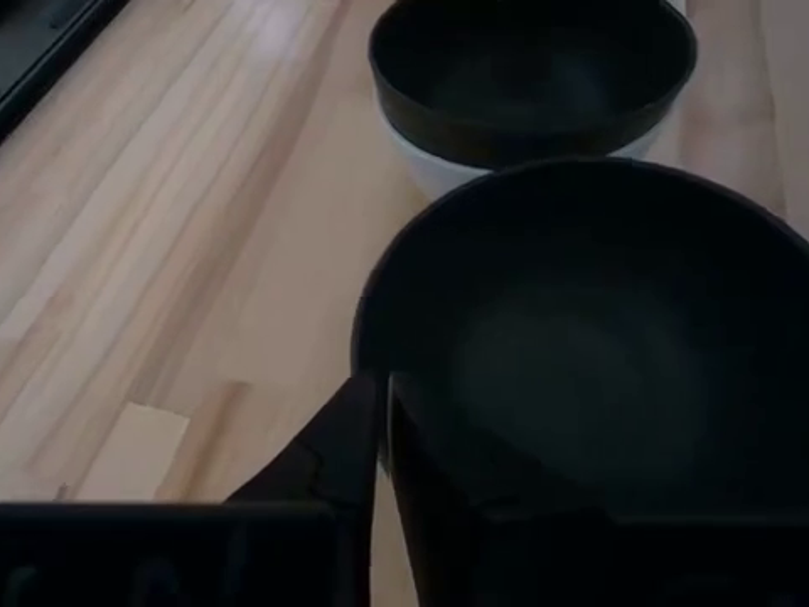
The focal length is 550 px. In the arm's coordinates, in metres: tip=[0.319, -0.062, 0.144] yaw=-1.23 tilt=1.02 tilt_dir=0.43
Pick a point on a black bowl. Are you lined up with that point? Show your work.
Black bowl: at (521, 81)
Going straight down, the gripper lands at: (419, 577)
Offset right in the picture ≈ 0.088 m
Offset up in the picture ≈ 0.260 m
Picture right, in the arm's axes = (cos(yaw), sin(yaw)) = (cos(-1.23), sin(-1.23)) = (0.334, -0.942)
Picture up, in the arm's axes = (-sin(yaw), cos(yaw)) = (0.942, 0.334)
Move = offset right * picture right + offset up * picture up = 0.088 * (0.334, -0.942) + 0.260 * (0.942, 0.334) = (0.274, 0.004) m
Goal = tip + move = (0.319, -0.062) + (0.274, 0.004) = (0.593, -0.058) m
Length of the move = sqrt(0.274^2 + 0.004^2) = 0.274 m
Lined up (within 0.02 m)? 0.274 >= 0.02, so no
